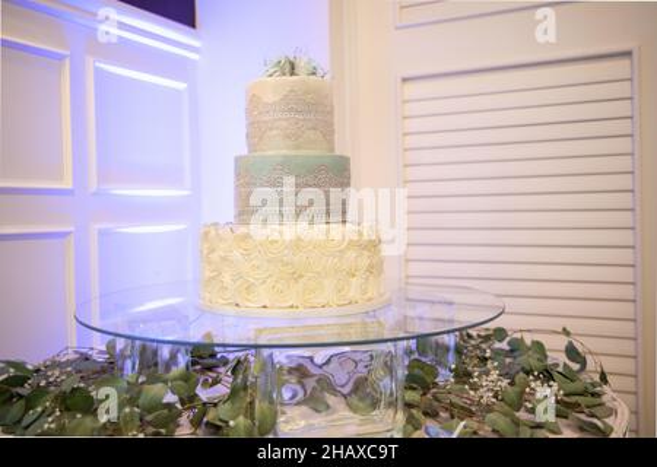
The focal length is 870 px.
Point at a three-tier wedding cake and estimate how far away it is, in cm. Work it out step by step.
Position in the image: (275, 221)
Edges: (286, 57), (289, 308)
Size in pixels = sqrt((289 - 286)^2 + (308 - 57)^2) = 251 px
Physical size ≈ 43.8 cm
Distance from the camera = focal length * physical size / size in pixels = 870 * 43.8 / 251 = 151.8 cm
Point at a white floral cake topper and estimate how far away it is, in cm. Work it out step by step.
Position in the image: (294, 67)
Edges: (267, 67), (326, 72)
Size in pixels = sqrt((326 - 267)^2 + (72 - 67)^2) = 59 px
Physical size ≈ 10.8 cm
Distance from the camera = focal length * physical size / size in pixels = 870 * 10.8 / 59 = 159.3 cm
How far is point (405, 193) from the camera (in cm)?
221.6
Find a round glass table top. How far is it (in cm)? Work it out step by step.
Position in the image: (289, 329)
Edges: (76, 320), (502, 311)
Size in pixels = sqrt((502 - 76)^2 + (320 - 311)^2) = 426 px
Physical size ≈ 69.5 cm
Distance from the camera = focal length * physical size / size in pixels = 870 * 69.5 / 426 = 141.9 cm
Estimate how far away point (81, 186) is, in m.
2.058
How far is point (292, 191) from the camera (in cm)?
153.1
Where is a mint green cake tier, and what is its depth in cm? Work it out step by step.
Position in the image: (283, 177)
Edges: (235, 186), (349, 181)
Size in pixels = sqrt((349 - 235)^2 + (186 - 181)^2) = 114 px
Physical size ≈ 20.1 cm
Distance from the camera = focal length * physical size / size in pixels = 870 * 20.1 / 114 = 153.4 cm
